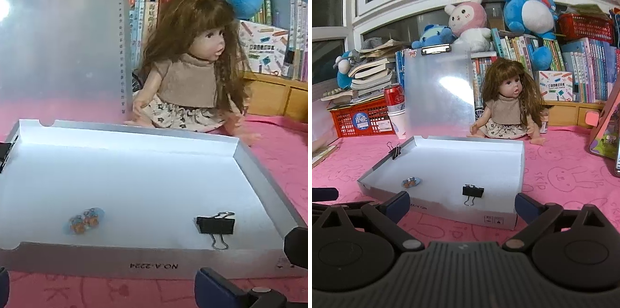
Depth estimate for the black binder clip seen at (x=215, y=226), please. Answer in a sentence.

It's 31.9 cm away.

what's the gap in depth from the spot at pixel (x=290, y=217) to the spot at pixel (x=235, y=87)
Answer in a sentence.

I'd say 22.0 cm.

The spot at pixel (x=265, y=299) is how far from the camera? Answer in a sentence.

It's 9.1 cm away.

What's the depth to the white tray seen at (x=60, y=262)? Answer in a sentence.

I'd say 23.8 cm.

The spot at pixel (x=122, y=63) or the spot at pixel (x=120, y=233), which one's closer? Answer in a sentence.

The closer one is the spot at pixel (x=120, y=233).

